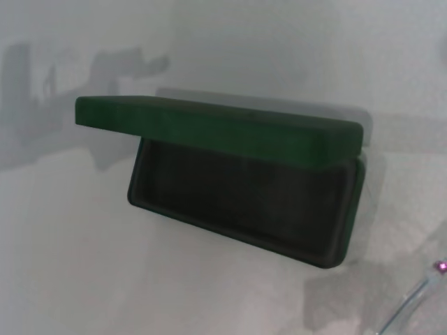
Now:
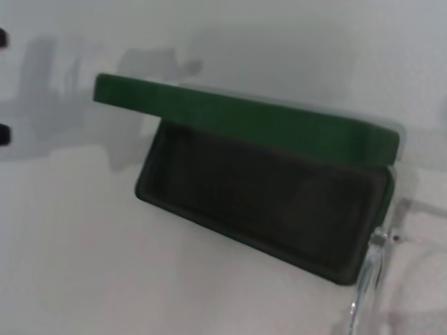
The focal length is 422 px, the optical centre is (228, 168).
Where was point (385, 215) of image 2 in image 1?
[359, 199]
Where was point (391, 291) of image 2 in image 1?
[371, 269]
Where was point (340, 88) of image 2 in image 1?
[307, 81]
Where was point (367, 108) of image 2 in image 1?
[334, 98]
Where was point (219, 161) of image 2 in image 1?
[203, 162]
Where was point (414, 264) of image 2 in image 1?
[389, 242]
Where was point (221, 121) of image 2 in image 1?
[193, 136]
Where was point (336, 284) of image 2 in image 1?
[320, 268]
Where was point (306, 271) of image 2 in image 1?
[293, 258]
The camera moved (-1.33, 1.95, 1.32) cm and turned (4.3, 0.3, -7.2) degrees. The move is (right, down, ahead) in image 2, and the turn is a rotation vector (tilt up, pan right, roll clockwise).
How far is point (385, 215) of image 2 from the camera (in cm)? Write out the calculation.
In image 1: (359, 199)
Lens distortion: small
Corrected for the turn = (359, 199) rotated by (-4.3, -0.3, 7.2) degrees = (351, 247)
Disparity in x = 351 - 385 = -34 px
Pixels from centre = 351 - 228 = 123 px
Depth = (focal length · move right - pixels from centre · move ahead) / disparity = (422 · (-1.33) - 123 · 1.32) / (-34) = (-561.26 - 162.36) / (-34) = -723.62 / (-34) = 21.3 cm
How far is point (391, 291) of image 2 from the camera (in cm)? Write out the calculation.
In image 1: (371, 269)
Lens distortion: small
Corrected for the turn = (371, 269) rotated by (-4.3, -0.3, 7.2) degrees = (356, 320)
Disparity in x = 356 - 391 = -35 px
Pixels from centre = 356 - 228 = 128 px
Depth = (focal length · move right - pixels from centre · move ahead) / disparity = (422 · (-1.33) - 128 · 1.32) / (-35) = (-561.26 - 168.96) / (-35) = -730.22 / (-35) = 20.9 cm
